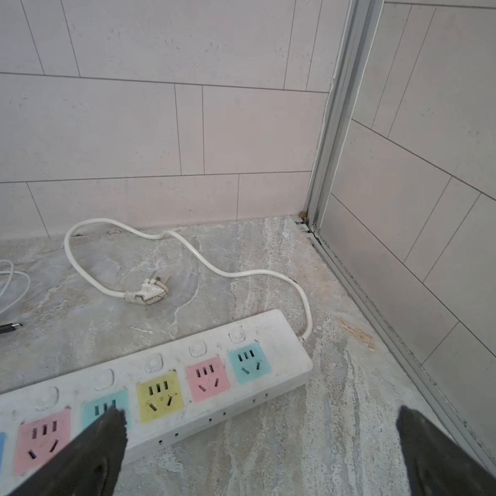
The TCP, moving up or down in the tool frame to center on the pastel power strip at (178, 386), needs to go 4.9 in down.
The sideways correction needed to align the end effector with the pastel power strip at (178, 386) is 3.1 in left.
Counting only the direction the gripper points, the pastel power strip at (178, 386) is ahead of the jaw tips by 4.8 in.
